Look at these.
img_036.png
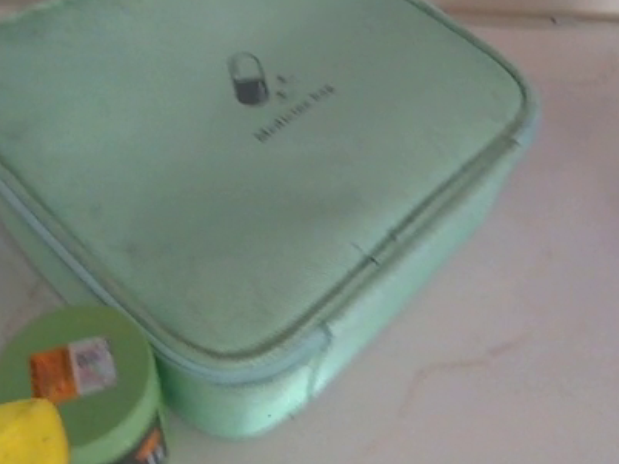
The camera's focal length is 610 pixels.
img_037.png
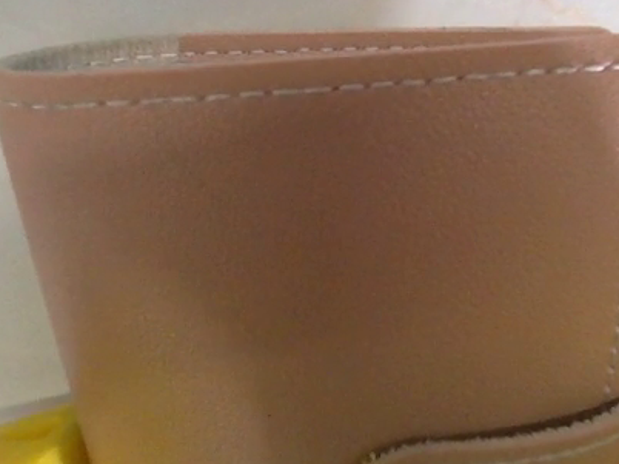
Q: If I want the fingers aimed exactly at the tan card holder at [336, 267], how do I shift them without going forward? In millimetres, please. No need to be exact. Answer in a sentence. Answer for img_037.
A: Slide 3 mm left and 37 mm up.
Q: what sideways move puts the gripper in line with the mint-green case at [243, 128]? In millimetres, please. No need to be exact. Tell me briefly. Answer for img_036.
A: 54 mm left, more or less.
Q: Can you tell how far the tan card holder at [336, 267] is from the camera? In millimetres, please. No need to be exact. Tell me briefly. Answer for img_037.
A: Estimated at 66 mm.
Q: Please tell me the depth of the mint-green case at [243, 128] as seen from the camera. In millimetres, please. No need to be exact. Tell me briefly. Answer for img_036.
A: About 285 mm from the camera.
